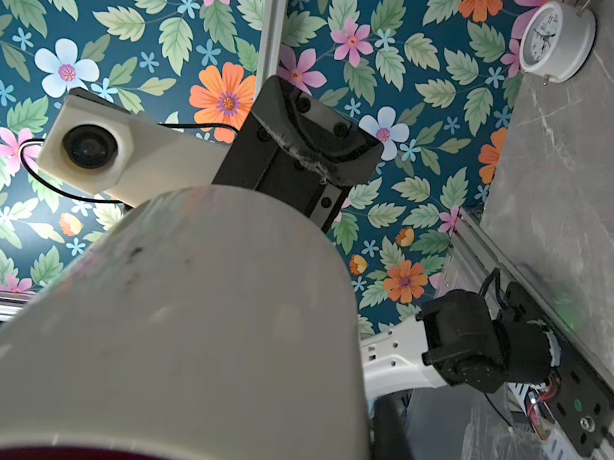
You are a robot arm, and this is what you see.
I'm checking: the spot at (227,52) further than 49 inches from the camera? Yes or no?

No.

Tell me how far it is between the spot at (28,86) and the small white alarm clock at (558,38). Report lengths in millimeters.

I get 760 millimeters.

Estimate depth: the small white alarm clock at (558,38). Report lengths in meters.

Close to 0.428 meters.

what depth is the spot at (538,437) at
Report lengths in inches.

I'd estimate 18.6 inches.

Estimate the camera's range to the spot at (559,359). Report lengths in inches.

The spot at (559,359) sits about 17.1 inches away.

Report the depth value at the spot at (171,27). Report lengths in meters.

The camera is 0.628 meters from the spot at (171,27).

